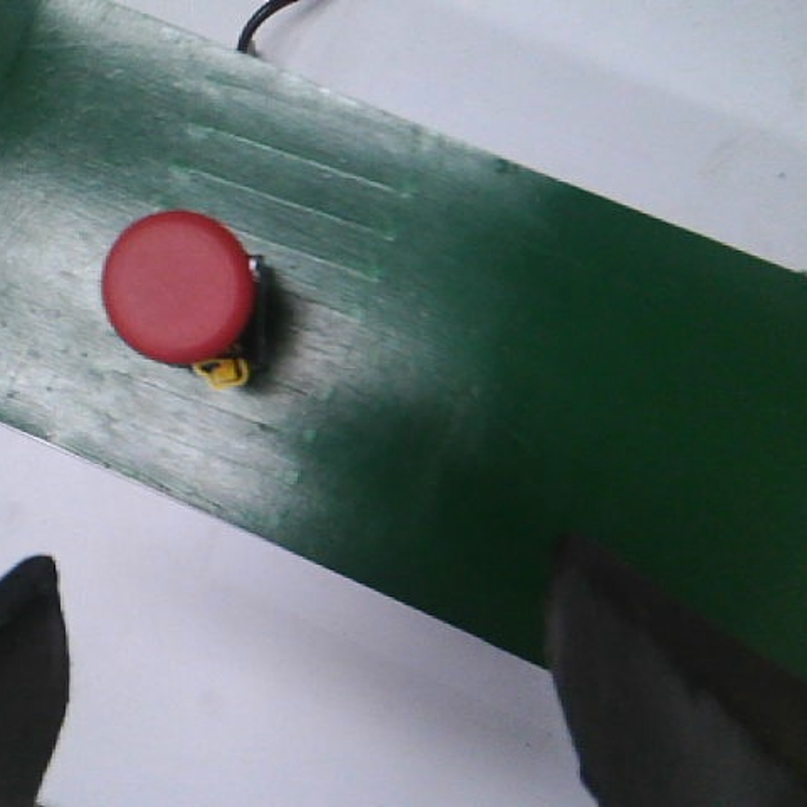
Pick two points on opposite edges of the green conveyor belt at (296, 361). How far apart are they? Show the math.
Physical span ≈ 14.2 cm
Edges: (234, 522), (392, 118)
Span in pixels = √((392 - 234)² + (522 - 118)²) = 434 px
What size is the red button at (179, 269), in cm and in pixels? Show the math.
Physical span ≈ 3.6 cm
Edges: (179, 210), (179, 363)
Span in pixels = 363 - 210 = 153 px
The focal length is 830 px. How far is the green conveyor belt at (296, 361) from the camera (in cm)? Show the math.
Distance from the camera = focal length · physical span / span in pixels = 830 · 14.2 / 434 = 27.2 cm
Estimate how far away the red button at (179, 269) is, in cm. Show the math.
Distance from the camera = focal length · physical span / span in pixels = 830 · 3.6 / 153 = 19.5 cm
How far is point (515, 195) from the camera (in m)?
0.267
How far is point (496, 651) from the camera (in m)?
0.336
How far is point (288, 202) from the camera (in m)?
0.273
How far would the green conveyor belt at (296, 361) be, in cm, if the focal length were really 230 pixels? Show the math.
Distance from the camera = focal length · physical span / span in pixels = 230 · 14.2 / 434 = 7.5 cm
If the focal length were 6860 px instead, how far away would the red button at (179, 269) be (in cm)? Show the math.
Distance from the camera = focal length · physical span / span in pixels = 6860 · 3.6 / 153 = 161.4 cm
